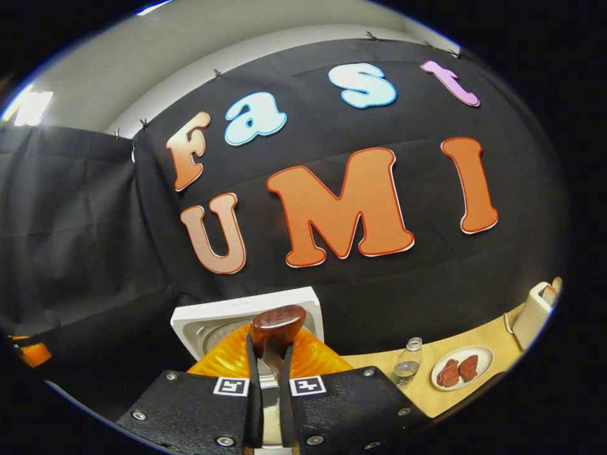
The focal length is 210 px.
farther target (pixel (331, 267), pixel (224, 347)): pixel (331, 267)
